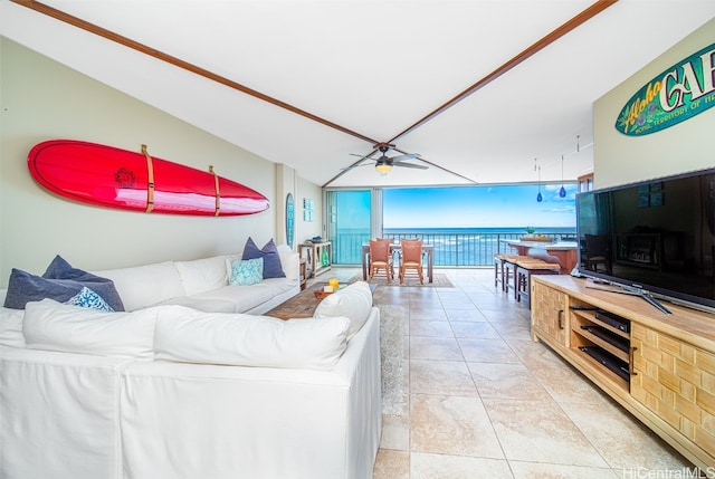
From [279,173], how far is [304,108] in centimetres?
244

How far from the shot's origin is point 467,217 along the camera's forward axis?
912 centimetres

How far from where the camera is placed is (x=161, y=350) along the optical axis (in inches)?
38.6

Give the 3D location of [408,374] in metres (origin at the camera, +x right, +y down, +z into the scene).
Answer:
(0.39, 1.03, 2.06)

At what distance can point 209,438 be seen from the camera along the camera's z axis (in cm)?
89

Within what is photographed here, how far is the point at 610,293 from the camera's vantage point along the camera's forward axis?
6.26 ft

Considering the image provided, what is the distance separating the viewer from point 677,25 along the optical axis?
1.63 m

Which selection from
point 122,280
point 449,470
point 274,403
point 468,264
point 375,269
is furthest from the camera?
point 468,264

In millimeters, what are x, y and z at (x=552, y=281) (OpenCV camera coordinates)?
(1700, 370, 2373)

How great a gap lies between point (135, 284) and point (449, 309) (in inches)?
134

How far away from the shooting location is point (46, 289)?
147 cm

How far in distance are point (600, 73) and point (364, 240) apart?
5927 mm

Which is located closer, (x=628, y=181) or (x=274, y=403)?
(x=274, y=403)

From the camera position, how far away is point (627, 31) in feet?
5.55

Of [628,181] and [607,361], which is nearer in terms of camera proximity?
[607,361]

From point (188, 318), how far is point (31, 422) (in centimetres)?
65

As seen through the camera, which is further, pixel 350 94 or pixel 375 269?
pixel 375 269

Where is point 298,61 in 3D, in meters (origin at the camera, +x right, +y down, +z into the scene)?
(-0.43, -1.31, 2.00)

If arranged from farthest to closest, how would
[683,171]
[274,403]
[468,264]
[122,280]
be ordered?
[468,264] → [122,280] → [683,171] → [274,403]

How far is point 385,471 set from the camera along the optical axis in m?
1.25

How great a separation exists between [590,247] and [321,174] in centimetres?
478

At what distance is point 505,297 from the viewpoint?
4207 millimetres

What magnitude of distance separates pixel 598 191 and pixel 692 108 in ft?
2.10
